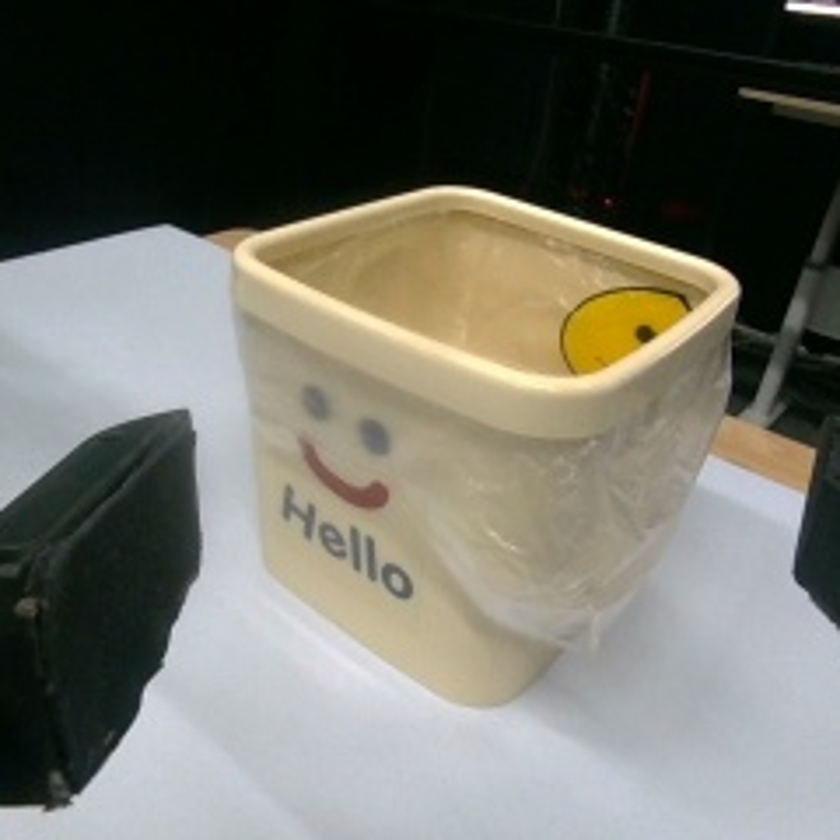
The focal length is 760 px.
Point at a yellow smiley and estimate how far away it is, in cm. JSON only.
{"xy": [617, 323], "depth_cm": 34.6}
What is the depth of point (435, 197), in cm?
36.4
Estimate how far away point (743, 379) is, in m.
2.026
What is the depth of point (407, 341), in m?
0.231
